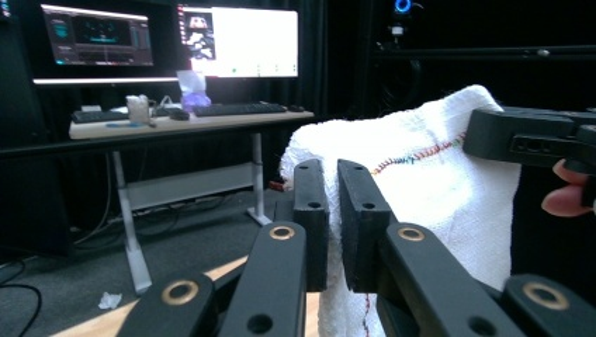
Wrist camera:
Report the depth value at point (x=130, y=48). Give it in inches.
approx. 55.5 inches
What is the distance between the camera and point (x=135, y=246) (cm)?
approx. 156.8 centimetres
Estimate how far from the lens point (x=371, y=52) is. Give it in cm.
approx. 140.4 centimetres
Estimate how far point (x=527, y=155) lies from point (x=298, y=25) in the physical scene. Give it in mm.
approx. 1802 millimetres
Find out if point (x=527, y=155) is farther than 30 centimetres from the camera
no
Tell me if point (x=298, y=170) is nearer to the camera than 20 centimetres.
yes
